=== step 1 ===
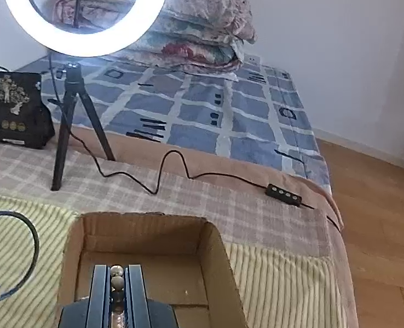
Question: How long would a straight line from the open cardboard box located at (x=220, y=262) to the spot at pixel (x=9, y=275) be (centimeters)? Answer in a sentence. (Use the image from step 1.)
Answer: I'd say 25.0 centimeters.

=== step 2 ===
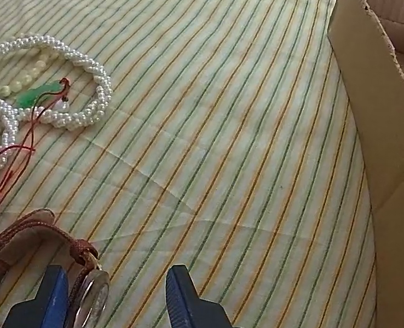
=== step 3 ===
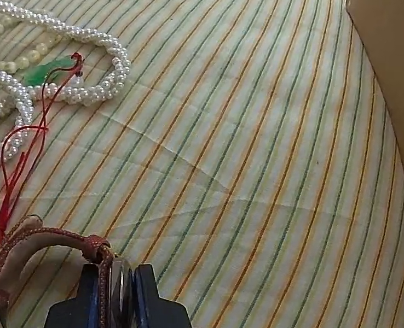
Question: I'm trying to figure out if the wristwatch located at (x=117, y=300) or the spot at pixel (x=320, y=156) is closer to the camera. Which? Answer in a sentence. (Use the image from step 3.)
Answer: I'd say the wristwatch located at (x=117, y=300).

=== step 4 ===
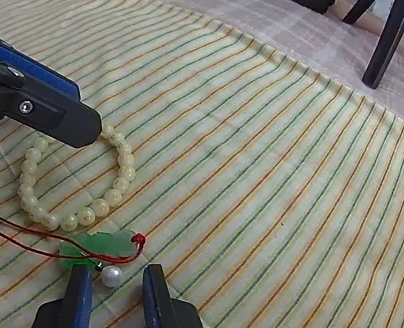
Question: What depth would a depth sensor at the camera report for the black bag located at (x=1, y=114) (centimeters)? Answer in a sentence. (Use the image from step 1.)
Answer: I'd estimate 55.1 centimeters.

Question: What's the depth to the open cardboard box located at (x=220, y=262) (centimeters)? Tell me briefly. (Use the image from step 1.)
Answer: Around 37.0 centimeters.

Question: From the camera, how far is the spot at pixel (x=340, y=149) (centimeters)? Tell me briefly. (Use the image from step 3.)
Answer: Around 15.4 centimeters.

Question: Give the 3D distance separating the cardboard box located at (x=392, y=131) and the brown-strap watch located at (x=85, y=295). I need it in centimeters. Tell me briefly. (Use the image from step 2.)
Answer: Best guess: 14.9 centimeters.

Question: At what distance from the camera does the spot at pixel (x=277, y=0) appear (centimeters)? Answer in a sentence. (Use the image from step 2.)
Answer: The depth is 25.5 centimeters.

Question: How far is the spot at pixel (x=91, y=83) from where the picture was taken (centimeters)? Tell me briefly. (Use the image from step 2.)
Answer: Around 19.0 centimeters.

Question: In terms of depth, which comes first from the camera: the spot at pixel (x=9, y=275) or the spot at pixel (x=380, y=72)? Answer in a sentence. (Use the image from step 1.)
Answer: The spot at pixel (x=9, y=275) is in front.

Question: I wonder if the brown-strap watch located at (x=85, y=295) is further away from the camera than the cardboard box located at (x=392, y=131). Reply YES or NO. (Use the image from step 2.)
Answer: NO

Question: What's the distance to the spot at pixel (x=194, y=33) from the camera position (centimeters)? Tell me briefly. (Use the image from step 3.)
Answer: Close to 18.8 centimeters.

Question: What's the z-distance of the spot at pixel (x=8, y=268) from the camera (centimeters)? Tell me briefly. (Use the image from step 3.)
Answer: About 10.7 centimeters from the camera.

